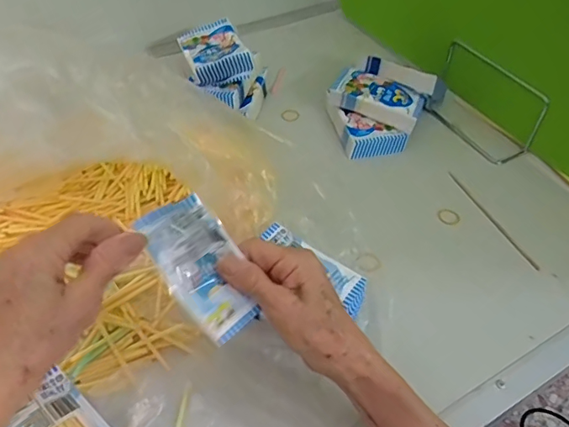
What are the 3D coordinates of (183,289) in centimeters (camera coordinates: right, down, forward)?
(-6.9, 5.2, 33.6)

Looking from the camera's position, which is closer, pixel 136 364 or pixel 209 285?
pixel 209 285

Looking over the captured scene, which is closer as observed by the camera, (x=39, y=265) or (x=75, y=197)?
(x=39, y=265)

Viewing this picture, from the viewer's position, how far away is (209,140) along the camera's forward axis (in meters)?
0.434

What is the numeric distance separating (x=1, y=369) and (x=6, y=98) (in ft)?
0.785

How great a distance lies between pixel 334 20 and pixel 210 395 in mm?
581

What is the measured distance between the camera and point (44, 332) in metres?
0.253

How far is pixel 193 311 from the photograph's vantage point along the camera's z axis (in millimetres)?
334

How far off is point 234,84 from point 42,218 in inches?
9.85

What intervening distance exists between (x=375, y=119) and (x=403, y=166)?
64 mm

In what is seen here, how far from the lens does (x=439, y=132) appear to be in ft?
1.913

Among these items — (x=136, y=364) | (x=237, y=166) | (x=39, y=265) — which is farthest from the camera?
(x=237, y=166)

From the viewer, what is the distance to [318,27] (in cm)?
73.3

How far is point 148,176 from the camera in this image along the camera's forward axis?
51.2 cm

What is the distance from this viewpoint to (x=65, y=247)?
11.29 inches

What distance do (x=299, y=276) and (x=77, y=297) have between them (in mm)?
142

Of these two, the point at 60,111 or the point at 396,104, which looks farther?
the point at 396,104

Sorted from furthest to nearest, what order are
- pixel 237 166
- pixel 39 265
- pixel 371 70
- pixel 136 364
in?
pixel 371 70
pixel 237 166
pixel 136 364
pixel 39 265

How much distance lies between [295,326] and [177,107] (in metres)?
0.209

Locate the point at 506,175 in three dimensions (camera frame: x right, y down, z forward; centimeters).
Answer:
(24.9, -4.3, 54.6)

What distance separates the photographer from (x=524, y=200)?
52.2cm

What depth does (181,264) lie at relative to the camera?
34.1 cm

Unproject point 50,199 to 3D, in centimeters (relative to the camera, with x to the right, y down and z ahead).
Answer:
(-22.9, -1.3, 47.9)
